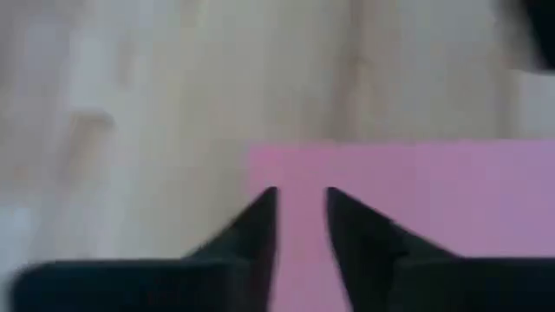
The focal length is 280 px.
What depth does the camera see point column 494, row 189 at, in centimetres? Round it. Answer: 17 centimetres
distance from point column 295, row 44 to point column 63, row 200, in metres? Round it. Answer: 0.19 metres
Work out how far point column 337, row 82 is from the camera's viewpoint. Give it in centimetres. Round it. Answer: 20 centimetres
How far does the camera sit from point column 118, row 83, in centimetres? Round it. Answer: 20 centimetres
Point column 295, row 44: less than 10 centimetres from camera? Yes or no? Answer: No
